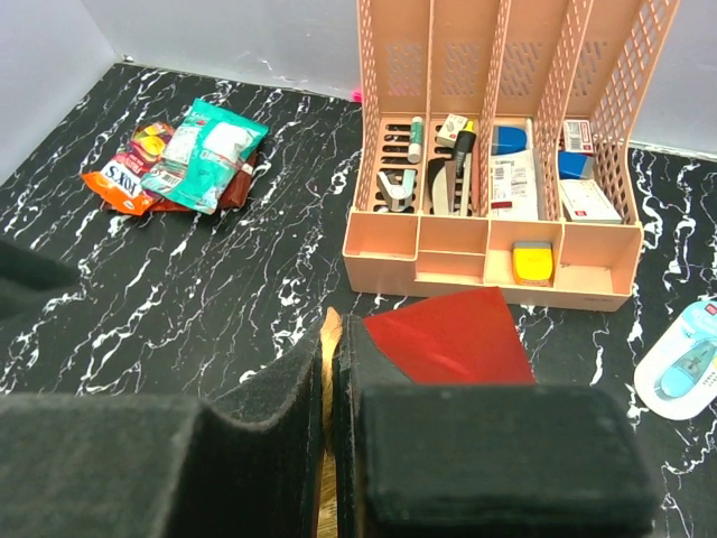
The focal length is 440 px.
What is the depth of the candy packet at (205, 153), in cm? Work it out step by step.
True span ≈ 16.5 cm
Opposite edges: (174, 201), (232, 113)
Span in pixels = √((232 - 174)² + (201 - 113)²) = 105 px
Depth = focal length · true span / span in pixels = 440 · 16.5 / 105 = 69.1 cm
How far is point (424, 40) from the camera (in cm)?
57.9
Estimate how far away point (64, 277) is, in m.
0.40
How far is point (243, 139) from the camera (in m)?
0.66
